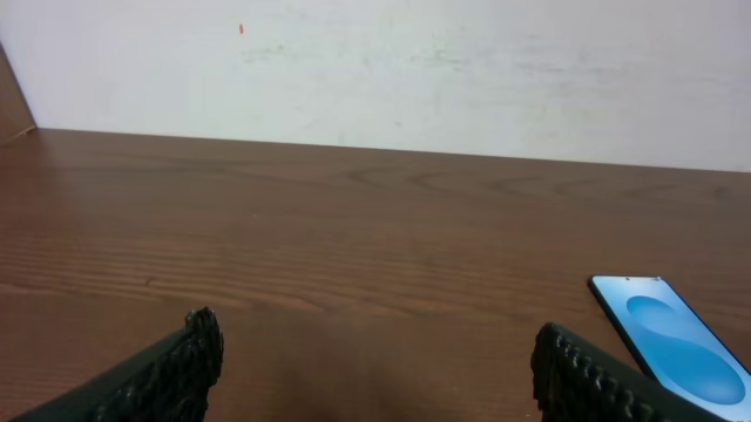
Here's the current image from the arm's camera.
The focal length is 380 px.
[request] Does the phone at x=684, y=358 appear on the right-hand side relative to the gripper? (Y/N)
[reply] Y
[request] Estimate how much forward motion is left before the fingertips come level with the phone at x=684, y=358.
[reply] The phone at x=684, y=358 is 14.2 cm ahead.
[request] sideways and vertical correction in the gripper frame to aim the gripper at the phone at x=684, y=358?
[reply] It's 23.8 cm right and 15.8 cm down in the gripper's frame.
